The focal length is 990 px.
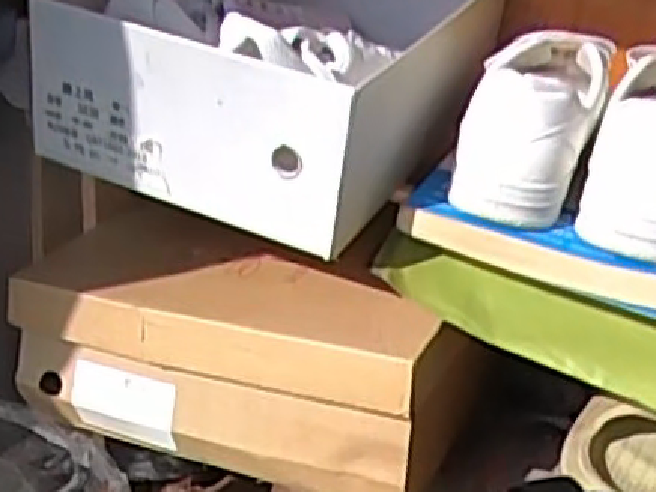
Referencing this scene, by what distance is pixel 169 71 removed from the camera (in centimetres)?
50.3

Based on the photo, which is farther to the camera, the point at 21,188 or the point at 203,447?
the point at 21,188

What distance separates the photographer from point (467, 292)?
56.3 cm

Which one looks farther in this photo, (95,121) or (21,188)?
(21,188)

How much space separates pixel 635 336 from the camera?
1.795 ft

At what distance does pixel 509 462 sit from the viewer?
645 mm

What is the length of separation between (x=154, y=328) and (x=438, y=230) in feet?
0.552

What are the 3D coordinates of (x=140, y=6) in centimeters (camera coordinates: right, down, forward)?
(-10.2, -13.1, 53.6)

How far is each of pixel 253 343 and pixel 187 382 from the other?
5.5 centimetres

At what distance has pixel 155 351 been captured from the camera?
56.4cm

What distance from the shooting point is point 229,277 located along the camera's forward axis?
0.606 meters

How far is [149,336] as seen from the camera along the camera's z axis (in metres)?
0.561

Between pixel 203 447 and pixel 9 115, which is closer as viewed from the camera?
pixel 203 447

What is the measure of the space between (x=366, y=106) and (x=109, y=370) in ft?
0.739

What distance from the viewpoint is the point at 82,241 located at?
2.156ft

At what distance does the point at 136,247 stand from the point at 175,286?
0.070 meters

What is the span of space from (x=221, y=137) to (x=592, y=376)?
0.768ft

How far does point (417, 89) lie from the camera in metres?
0.561

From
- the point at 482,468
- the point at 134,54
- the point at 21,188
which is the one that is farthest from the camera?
the point at 21,188

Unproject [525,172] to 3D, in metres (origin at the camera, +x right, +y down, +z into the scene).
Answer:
(0.103, -0.038, 0.515)

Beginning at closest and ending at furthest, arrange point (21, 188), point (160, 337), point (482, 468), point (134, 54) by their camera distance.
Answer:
point (134, 54) → point (160, 337) → point (482, 468) → point (21, 188)

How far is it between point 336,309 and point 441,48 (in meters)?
0.163

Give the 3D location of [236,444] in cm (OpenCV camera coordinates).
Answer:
(-5.2, 11.3, 56.8)
